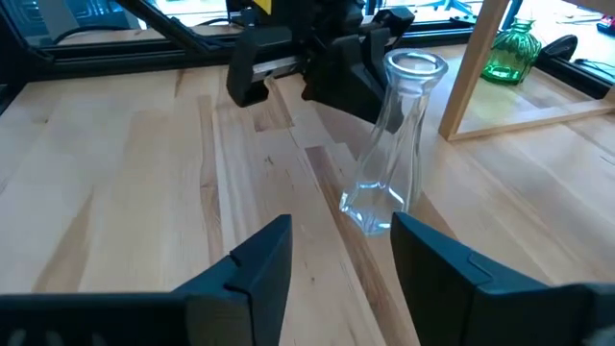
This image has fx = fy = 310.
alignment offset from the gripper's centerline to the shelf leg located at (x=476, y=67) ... 13.7 cm to the right; 4.7 cm up
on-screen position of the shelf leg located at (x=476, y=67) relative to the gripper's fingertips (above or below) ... above
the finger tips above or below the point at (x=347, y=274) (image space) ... above
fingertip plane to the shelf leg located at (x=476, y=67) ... 20.2 cm
